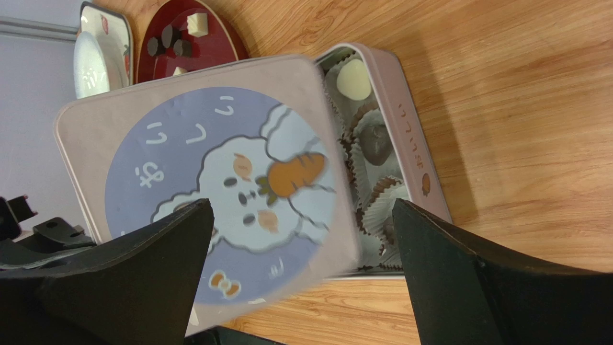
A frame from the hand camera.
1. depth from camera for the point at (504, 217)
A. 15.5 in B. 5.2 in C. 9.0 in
C.
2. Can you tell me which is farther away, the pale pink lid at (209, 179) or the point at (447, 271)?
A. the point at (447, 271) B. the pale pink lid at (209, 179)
B.
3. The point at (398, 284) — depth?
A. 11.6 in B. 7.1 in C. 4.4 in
A.
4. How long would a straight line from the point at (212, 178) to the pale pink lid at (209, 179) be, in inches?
0.1 in
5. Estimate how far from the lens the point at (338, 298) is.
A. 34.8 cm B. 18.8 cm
A.
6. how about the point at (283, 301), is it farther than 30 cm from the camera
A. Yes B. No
A.
